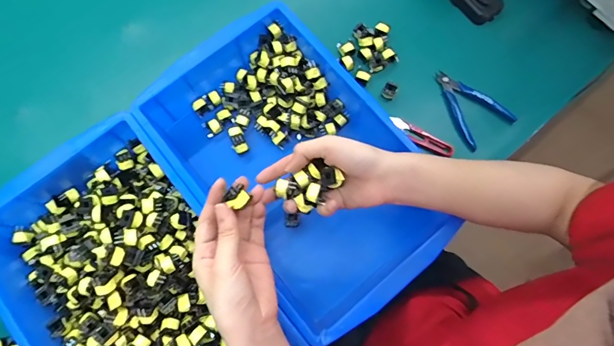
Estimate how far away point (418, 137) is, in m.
0.55
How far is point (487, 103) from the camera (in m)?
0.55
